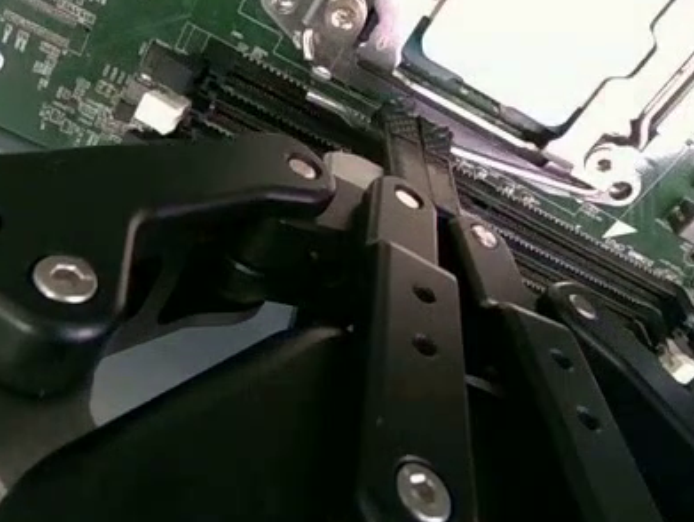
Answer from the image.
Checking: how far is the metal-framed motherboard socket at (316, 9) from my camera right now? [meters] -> 0.143 m
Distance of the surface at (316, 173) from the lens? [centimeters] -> 11.4 cm
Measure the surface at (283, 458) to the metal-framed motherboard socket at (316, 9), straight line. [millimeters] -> 102 mm
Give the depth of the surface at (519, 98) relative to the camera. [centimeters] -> 15.0 cm
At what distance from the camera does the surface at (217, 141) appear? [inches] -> 4.2 in
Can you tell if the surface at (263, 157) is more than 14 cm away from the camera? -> No
